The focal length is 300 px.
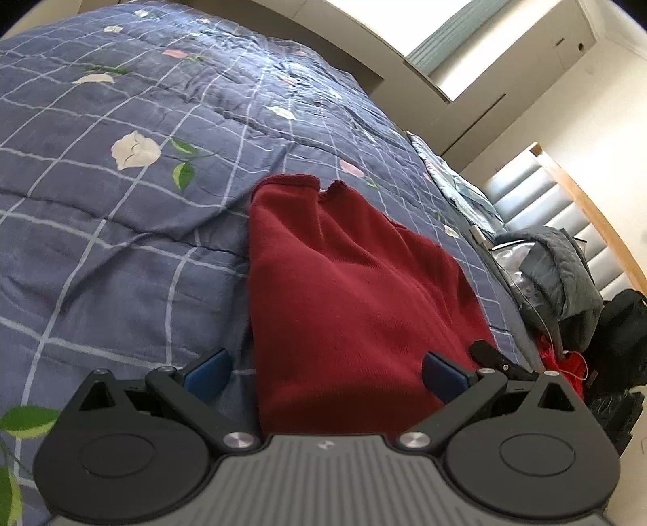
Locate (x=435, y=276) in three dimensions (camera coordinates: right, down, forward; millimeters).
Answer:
(101, -4, 268)

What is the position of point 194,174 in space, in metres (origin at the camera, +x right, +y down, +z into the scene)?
(-0.104, -0.083, 0.210)

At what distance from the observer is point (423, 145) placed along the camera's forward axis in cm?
113.9

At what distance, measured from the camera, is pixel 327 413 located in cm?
11.7

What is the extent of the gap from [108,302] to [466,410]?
16.1 centimetres

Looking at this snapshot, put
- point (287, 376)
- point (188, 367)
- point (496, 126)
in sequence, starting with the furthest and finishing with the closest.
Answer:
point (496, 126)
point (287, 376)
point (188, 367)

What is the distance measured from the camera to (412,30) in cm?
158.8

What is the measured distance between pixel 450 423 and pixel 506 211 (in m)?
1.779

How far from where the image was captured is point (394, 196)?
44.0cm

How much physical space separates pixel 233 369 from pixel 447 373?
0.104 m

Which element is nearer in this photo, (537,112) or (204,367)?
(204,367)

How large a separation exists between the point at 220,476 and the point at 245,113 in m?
0.395

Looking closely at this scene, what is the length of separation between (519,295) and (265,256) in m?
0.798

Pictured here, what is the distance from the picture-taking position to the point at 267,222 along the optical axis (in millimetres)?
189

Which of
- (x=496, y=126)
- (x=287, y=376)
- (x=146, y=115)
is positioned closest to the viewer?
(x=287, y=376)

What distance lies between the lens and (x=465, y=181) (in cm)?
112.9

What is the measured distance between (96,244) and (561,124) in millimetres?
2407

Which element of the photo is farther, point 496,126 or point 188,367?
point 496,126

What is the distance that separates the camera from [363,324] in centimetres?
14.4

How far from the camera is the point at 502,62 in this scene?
53.59 inches

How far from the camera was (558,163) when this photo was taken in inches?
55.37

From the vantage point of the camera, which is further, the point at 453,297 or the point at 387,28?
the point at 387,28

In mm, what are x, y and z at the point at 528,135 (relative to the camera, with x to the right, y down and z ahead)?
(1462, -1057, 1633)
